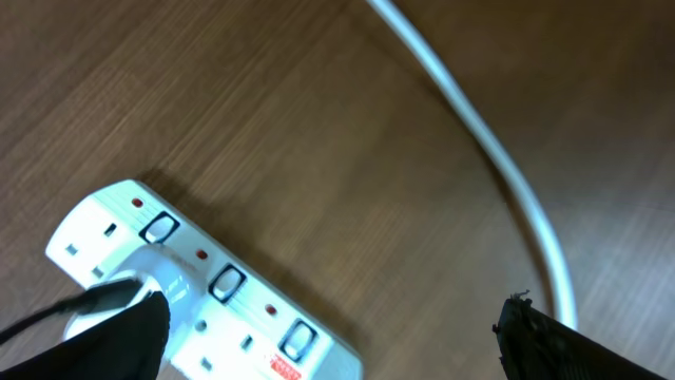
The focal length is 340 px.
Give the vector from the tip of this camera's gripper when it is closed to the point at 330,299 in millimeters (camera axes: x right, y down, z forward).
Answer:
(-2, 37, 129)

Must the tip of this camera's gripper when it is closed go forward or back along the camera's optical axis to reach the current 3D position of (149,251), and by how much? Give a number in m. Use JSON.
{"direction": "forward", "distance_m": 0.082}

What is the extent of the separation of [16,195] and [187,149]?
0.124 meters

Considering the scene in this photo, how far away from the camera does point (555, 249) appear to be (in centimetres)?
22.3

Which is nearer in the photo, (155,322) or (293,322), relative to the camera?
(155,322)

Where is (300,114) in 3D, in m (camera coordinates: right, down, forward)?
(-0.025, -0.054, 0.249)

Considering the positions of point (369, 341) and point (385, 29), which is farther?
point (385, 29)

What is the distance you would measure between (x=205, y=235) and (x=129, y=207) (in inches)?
1.96

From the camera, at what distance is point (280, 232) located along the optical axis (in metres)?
0.232

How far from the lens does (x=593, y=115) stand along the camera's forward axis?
0.245 m

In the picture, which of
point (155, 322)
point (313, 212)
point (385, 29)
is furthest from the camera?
point (385, 29)

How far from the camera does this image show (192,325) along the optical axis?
191mm

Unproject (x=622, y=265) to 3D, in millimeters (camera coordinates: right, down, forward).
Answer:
(191, 51, 224)

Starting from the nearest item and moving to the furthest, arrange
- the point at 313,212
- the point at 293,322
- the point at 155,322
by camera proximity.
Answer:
the point at 155,322 → the point at 293,322 → the point at 313,212

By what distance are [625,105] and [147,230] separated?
0.340m

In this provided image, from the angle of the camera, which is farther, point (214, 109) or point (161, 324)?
point (214, 109)

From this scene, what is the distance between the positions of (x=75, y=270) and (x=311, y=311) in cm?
14.6

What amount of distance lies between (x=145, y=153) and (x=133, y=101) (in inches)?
1.65

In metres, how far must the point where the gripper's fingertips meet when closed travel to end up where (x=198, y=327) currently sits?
0.135

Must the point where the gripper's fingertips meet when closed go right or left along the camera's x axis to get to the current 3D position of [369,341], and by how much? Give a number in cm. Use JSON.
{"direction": "right", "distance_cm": 2.3}

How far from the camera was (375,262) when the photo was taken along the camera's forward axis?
228 millimetres

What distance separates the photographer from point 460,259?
0.227 meters

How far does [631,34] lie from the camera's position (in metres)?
0.256

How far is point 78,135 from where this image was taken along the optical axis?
248 mm

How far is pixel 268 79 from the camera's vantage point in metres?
0.254

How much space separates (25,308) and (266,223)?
0.168 m

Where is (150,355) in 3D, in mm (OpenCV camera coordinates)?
(-46, 42, 85)
